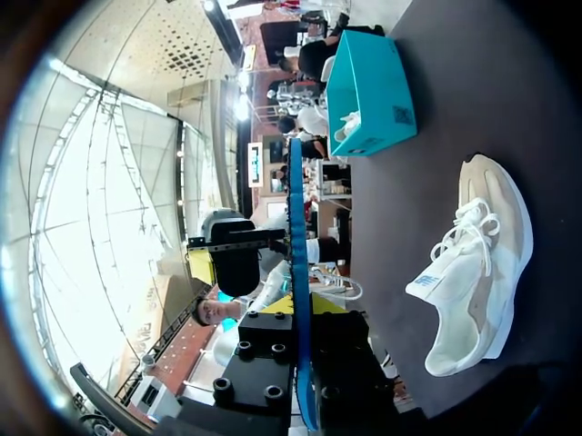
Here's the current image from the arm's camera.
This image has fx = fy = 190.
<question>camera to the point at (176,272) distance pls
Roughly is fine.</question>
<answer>Approximately 432 centimetres.</answer>
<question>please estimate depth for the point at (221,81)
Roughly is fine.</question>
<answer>Approximately 452 centimetres.</answer>
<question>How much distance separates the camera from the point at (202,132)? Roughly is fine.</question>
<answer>Approximately 518 centimetres.</answer>
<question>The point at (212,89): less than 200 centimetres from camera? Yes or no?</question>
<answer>No.</answer>
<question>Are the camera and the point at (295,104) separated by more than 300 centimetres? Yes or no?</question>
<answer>Yes.</answer>
